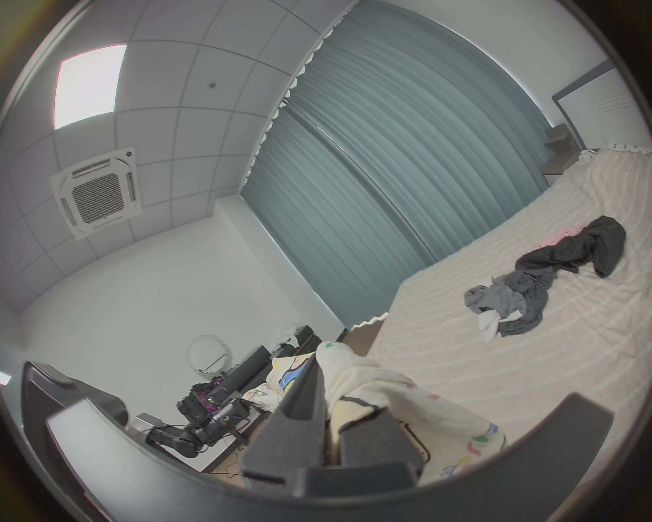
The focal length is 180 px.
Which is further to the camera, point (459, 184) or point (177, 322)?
point (177, 322)

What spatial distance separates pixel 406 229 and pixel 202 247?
8.930 ft

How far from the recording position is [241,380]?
4.999ft

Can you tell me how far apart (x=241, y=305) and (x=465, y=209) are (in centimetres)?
275.0

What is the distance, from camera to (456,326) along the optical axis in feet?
2.053

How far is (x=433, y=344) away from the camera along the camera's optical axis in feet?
2.147

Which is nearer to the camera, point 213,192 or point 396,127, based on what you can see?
point 396,127

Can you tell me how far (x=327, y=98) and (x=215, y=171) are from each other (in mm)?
1679

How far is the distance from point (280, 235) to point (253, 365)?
177.2 centimetres

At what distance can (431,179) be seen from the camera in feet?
4.234

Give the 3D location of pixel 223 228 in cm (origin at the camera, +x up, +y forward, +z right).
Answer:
(52.0, 254.8, -163.6)

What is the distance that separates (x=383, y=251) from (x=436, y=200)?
733mm

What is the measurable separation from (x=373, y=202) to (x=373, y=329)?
156.2 centimetres

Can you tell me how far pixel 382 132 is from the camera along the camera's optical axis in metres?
1.335

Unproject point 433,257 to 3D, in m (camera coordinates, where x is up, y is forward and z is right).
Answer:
(0.029, 1.523, 1.037)

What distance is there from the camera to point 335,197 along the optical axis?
73.36 inches

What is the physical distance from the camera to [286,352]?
1985 mm

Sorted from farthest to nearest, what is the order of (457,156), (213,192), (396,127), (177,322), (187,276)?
1. (213,192)
2. (187,276)
3. (177,322)
4. (396,127)
5. (457,156)

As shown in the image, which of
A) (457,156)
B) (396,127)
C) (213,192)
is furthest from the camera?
(213,192)

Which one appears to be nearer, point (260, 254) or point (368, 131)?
point (368, 131)

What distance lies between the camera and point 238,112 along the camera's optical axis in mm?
1466

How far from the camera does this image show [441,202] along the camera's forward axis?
4.315ft

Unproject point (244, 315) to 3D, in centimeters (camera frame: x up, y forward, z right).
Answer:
(-73.1, 218.2, -109.2)
